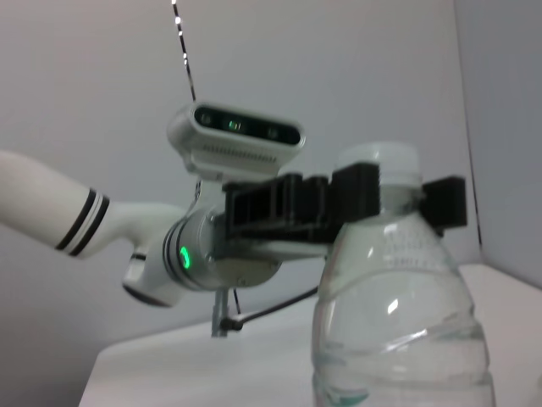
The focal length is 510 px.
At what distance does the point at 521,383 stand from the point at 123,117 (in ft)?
1.892

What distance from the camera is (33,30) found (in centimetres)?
67.4

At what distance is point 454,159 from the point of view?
0.813 metres

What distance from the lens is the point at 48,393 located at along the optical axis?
754 mm

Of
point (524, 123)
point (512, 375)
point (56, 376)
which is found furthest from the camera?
point (56, 376)

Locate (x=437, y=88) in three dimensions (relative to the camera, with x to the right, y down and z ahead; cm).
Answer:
(24.5, -17.7, 78.8)

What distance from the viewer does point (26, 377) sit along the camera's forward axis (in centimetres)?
74.5

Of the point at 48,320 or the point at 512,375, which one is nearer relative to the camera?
the point at 512,375

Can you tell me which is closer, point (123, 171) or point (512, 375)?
point (512, 375)

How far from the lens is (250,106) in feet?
2.437

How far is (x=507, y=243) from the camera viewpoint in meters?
0.765

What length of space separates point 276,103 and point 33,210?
428mm

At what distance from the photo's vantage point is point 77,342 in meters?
0.752

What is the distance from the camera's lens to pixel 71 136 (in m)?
0.706

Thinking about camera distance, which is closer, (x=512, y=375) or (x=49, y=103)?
(x=512, y=375)

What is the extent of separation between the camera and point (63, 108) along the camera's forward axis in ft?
2.290

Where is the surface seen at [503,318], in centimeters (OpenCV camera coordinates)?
(27.7, 13.9, 63.2)

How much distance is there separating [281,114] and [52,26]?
0.325 m

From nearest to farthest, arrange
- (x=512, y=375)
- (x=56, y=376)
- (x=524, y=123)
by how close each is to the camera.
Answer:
(x=512, y=375) < (x=524, y=123) < (x=56, y=376)

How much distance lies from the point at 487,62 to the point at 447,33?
87 mm

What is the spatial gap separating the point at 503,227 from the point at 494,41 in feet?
0.876

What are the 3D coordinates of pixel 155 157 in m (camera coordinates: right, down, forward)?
(-0.173, -0.068, 0.733)

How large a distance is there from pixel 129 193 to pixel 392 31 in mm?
450
